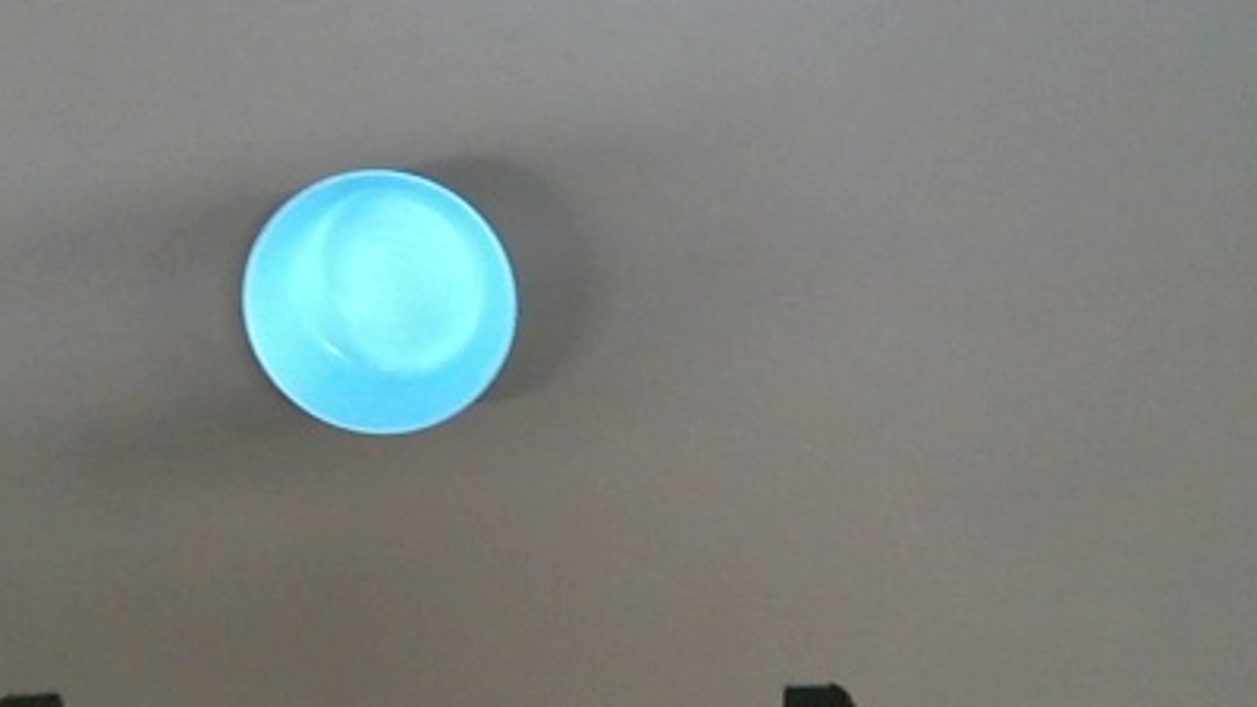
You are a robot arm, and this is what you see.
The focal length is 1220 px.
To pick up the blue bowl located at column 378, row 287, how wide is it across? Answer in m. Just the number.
0.123
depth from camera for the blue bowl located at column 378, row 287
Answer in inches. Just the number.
22.7
